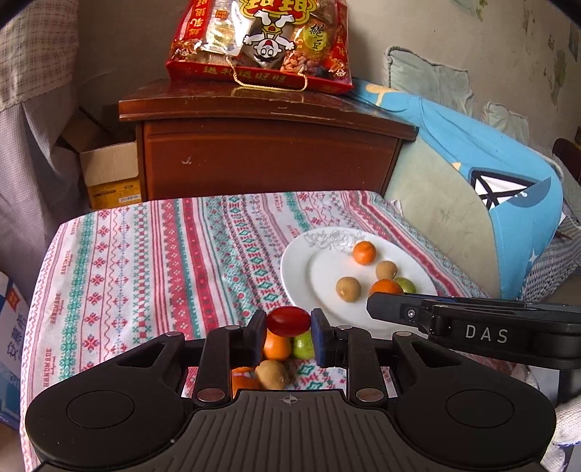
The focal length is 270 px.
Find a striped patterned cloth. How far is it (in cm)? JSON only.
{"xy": [126, 276], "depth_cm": 26.6}
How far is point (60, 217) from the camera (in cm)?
38.3
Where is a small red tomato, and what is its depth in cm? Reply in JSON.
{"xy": [287, 321], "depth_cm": 14.1}
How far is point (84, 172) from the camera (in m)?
0.391
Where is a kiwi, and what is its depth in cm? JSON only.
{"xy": [348, 287], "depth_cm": 28.5}
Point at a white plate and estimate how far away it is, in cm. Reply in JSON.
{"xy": [317, 257], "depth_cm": 34.3}
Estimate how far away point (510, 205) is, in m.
0.287
